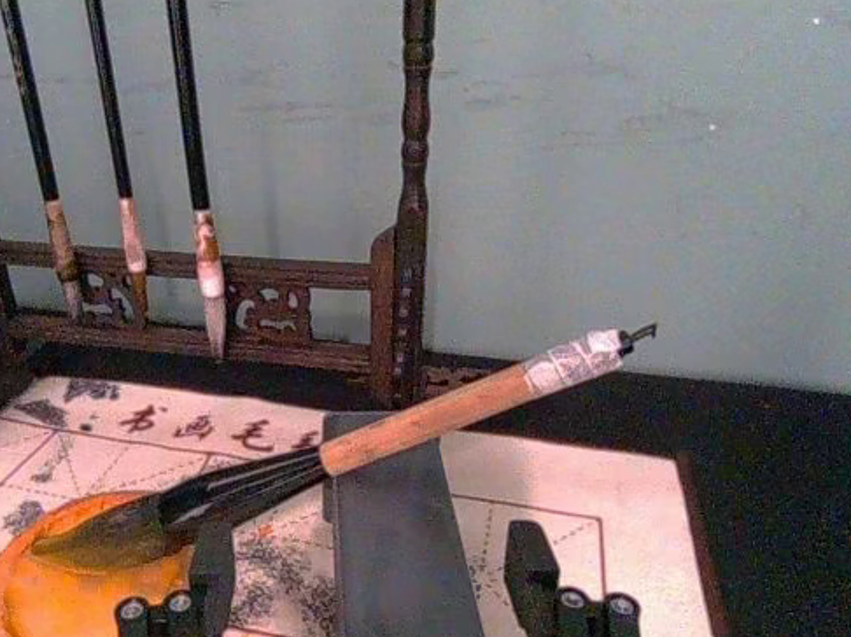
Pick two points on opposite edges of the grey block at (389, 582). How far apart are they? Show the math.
Physical span ~ 4.4 cm
Opposite edges: (336, 595), (464, 564)
Apparent span = sqrt((464 - 336)**2 + (595 - 564)**2) = 132 px
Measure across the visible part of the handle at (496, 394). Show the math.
Physical span ~ 11.9 cm
Opposite edges: (324, 466), (630, 340)
Apparent span = sqrt((630 - 324)**2 + (466 - 340)**2) = 331 px
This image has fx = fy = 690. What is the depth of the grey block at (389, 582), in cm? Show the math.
Distance = focal length * physical span / apparent span = 690 * 4.4 / 132 = 23.0 cm
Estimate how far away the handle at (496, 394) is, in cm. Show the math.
Distance = focal length * physical span / apparent span = 690 * 11.9 / 331 = 24.8 cm
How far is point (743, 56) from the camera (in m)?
0.350
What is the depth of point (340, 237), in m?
0.462
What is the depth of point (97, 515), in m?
0.314
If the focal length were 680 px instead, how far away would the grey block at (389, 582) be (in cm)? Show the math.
Distance = focal length * physical span / apparent span = 680 * 4.4 / 132 = 22.7 cm
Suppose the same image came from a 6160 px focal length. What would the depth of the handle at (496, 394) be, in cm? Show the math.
Distance = focal length * physical span / apparent span = 6160 * 11.9 / 331 = 221.5 cm
